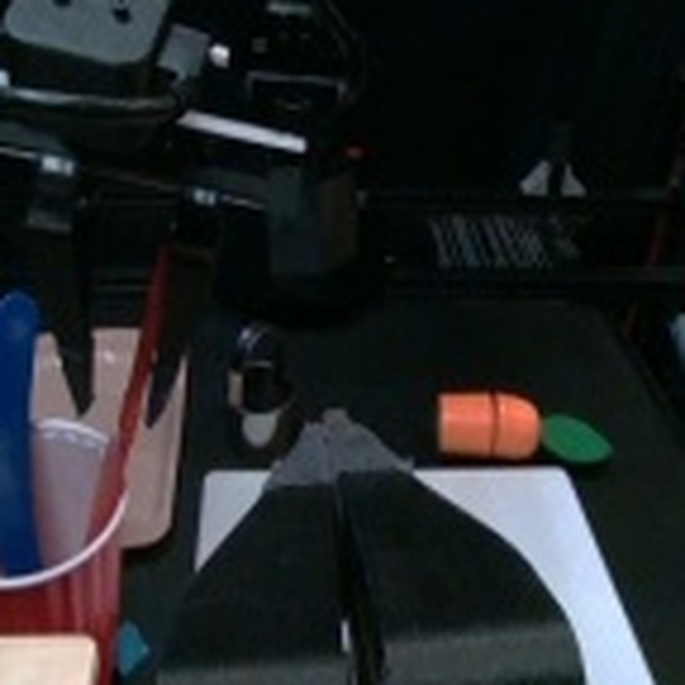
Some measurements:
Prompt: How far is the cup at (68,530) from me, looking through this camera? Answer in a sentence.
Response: The distance between the lens and the cup at (68,530) is 399 mm.

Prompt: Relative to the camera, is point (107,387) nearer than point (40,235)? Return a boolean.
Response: false

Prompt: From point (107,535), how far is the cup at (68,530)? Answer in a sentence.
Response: From point (107,535) to the cup at (68,530) it is 69 mm.

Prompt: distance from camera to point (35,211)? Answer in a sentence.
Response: Relative to the camera, point (35,211) sits at a depth of 292 mm.

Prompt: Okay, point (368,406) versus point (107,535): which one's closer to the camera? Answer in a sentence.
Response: Of point (368,406) and point (107,535), the one in front from the camera's view is point (107,535).

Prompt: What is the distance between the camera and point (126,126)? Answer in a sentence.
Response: The distance between the lens and point (126,126) is 264 mm.

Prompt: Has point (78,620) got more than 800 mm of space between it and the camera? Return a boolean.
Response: false

